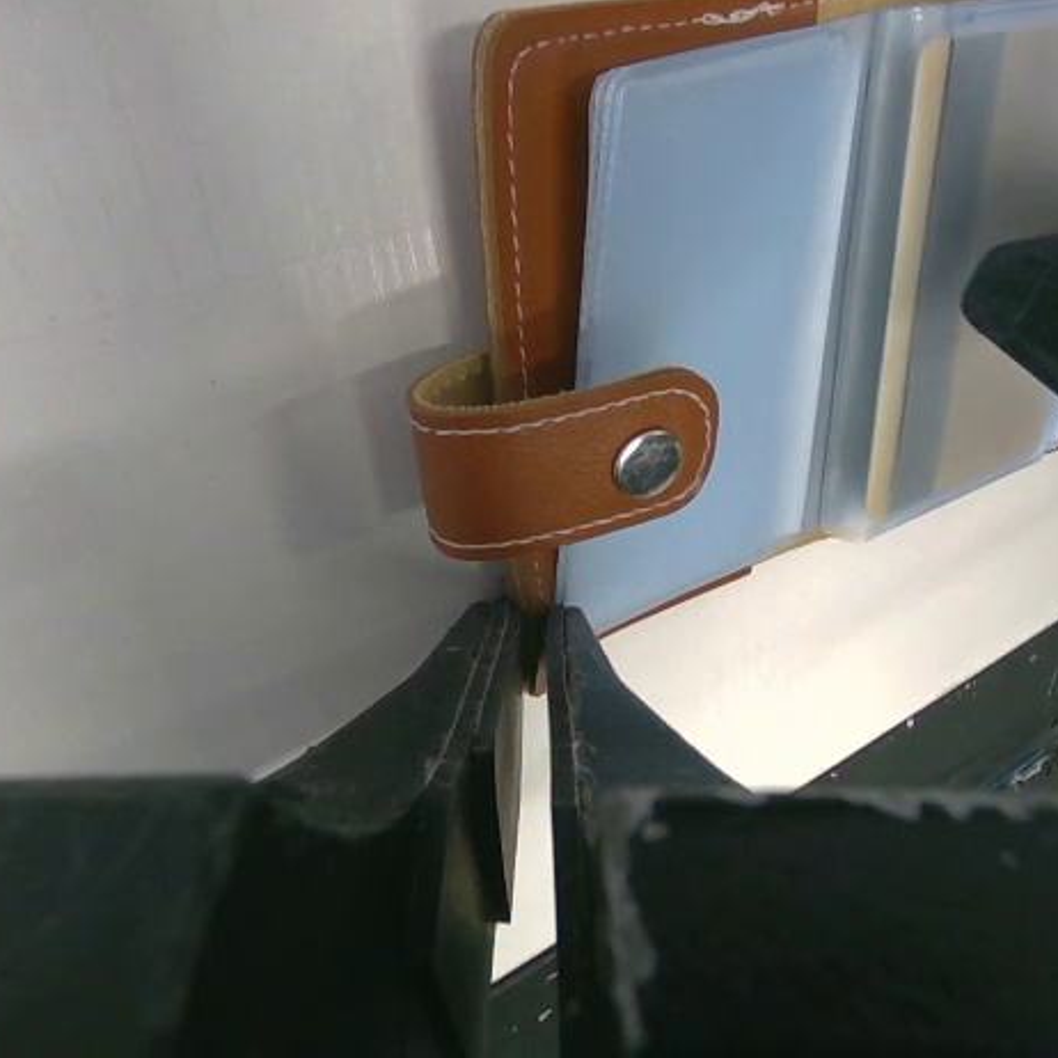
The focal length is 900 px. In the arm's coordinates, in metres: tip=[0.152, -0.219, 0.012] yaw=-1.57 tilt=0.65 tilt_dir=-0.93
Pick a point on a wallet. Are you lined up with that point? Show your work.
Wallet: pixel (747, 186)
Spot straight below the gripper: (522, 597)
Error right in the image: about 0.030 m
Error up in the image: about 0.066 m
Image right, in the arm's axes = (cos(yaw), sin(yaw)) = (cos(-1.57), sin(-1.57)) = (0.001, -1.000)
Image up, in the arm's axes = (-sin(yaw), cos(yaw)) = (1.000, 0.001)
Move = error right * image right + error up * image up = 0.030 * (0.001, -1.000) + 0.066 * (1.000, 0.001) = (0.066, -0.030) m
Target = tip + move = (0.152, -0.219) + (0.066, -0.030) = (0.218, -0.249) m
Distance to move = sqrt(0.066^2 + (-0.030)^2) = 0.072 m
Lined up (within 0.02 m)? 0.072 >= 0.02, so no
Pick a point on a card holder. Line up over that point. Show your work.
Card holder: pixel (802, 193)
Spot straight below the gripper: (522, 597)
Error right in the image: about 0.042 m
Error up in the image: about 0.064 m
Image right, in the arm's axes = (cos(yaw), sin(yaw)) = (cos(-1.57), sin(-1.57)) = (0.001, -1.000)
Image up, in the arm's axes = (-sin(yaw), cos(yaw)) = (1.000, 0.001)
Move = error right * image right + error up * image up = 0.042 * (0.001, -1.000) + 0.064 * (1.000, 0.001) = (0.064, -0.042) m
Target = tip + move = (0.152, -0.219) + (0.064, -0.042) = (0.216, -0.261) m
Distance to move = sqrt(0.064^2 + (-0.042)^2) = 0.077 m
Lined up before the move (within 0.02 m)? 0.077 >= 0.02, so no
